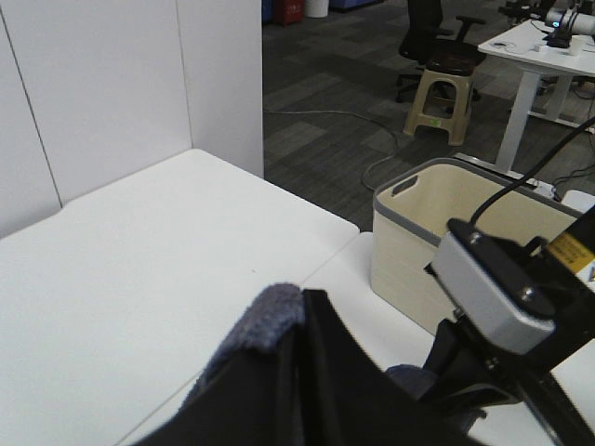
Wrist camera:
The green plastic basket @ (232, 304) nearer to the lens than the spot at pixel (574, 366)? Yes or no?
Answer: I can't tell, because I don't see any green plastic basket.
Would you say the towel @ (270, 320) lies more than 40 millimetres from where the camera is? Yes or no?
Answer: Yes.
